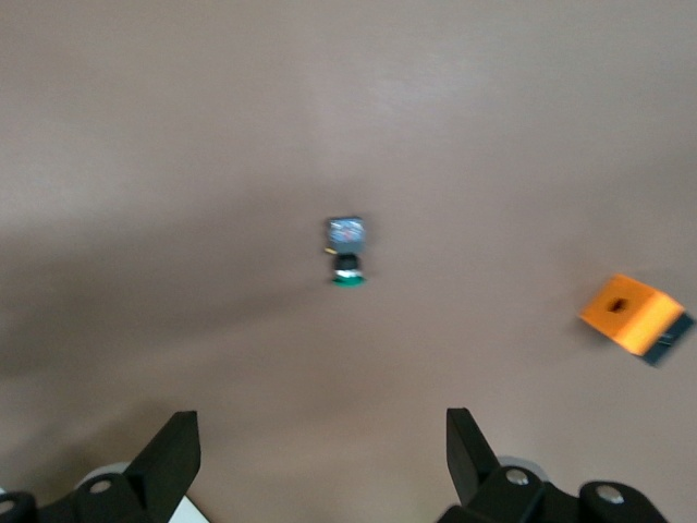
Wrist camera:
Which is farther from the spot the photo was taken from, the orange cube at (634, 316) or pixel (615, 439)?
pixel (615, 439)
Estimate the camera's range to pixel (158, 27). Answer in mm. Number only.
428
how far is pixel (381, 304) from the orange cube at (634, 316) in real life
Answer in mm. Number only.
286
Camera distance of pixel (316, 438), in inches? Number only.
22.4
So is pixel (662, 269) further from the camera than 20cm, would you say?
Yep
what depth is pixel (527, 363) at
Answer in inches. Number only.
21.9
